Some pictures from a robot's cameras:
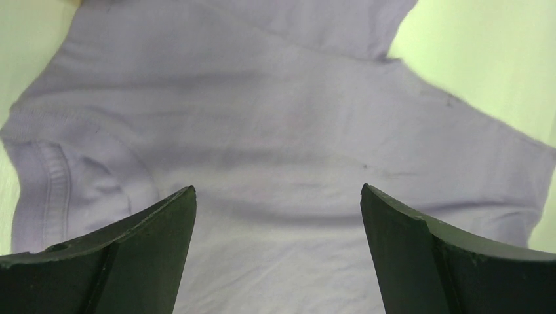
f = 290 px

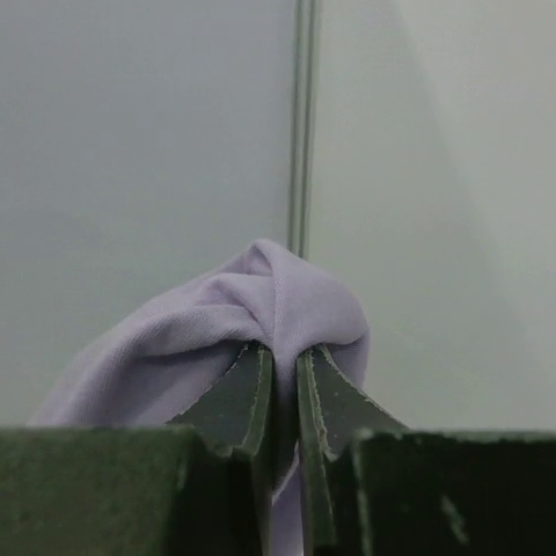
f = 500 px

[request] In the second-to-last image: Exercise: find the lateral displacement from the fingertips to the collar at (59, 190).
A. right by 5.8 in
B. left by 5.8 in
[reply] B
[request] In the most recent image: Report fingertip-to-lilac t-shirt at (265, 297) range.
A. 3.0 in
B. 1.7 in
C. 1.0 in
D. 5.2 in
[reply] C
